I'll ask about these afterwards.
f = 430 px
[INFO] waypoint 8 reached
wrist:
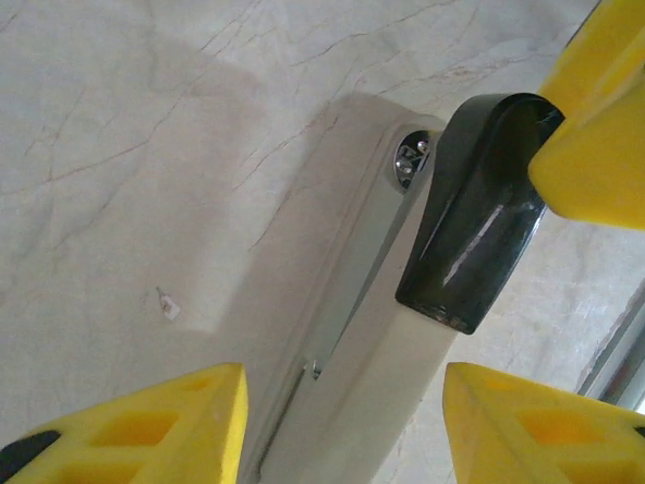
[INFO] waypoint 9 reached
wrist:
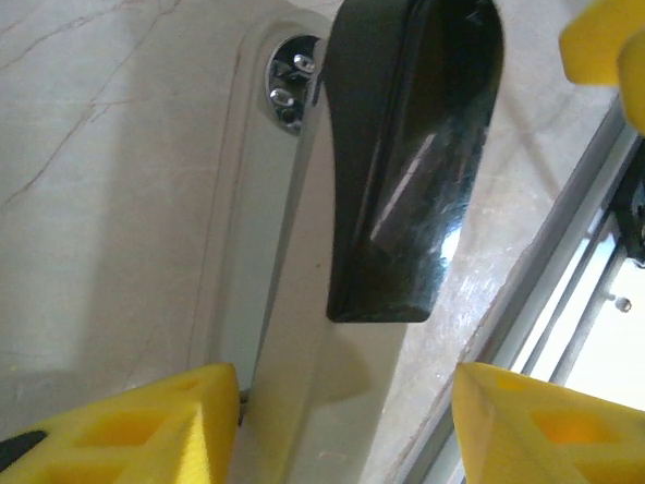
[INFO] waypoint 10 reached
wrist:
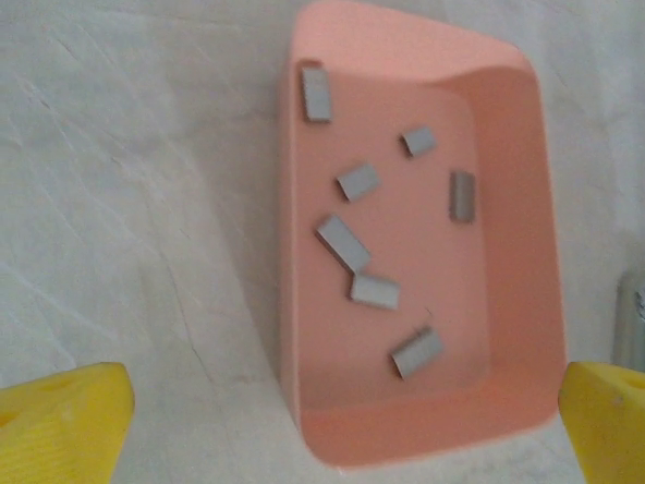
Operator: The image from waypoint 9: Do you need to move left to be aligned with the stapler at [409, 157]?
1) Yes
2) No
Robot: 2
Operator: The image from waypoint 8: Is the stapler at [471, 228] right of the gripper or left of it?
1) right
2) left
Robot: 1
